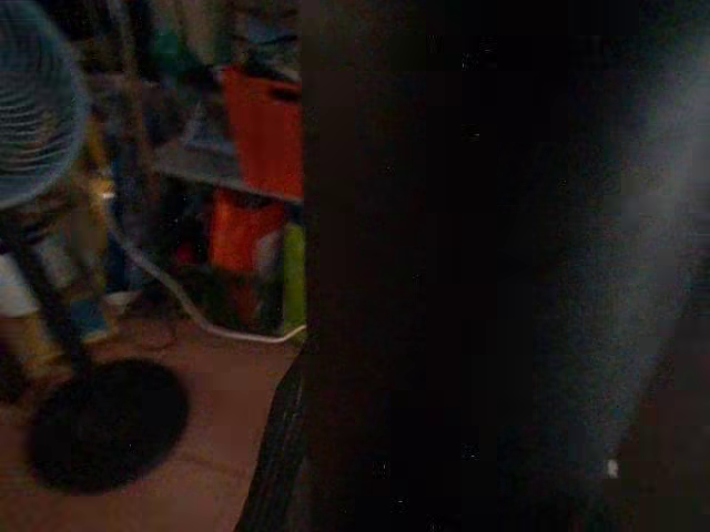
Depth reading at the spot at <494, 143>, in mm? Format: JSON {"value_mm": 51}
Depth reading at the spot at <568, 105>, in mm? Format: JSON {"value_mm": 48}
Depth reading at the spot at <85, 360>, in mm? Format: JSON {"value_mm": 807}
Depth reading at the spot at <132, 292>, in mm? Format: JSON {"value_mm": 1023}
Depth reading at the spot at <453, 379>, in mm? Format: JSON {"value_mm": 58}
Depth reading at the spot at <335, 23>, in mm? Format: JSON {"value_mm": 43}
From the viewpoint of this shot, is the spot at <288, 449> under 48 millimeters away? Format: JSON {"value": false}
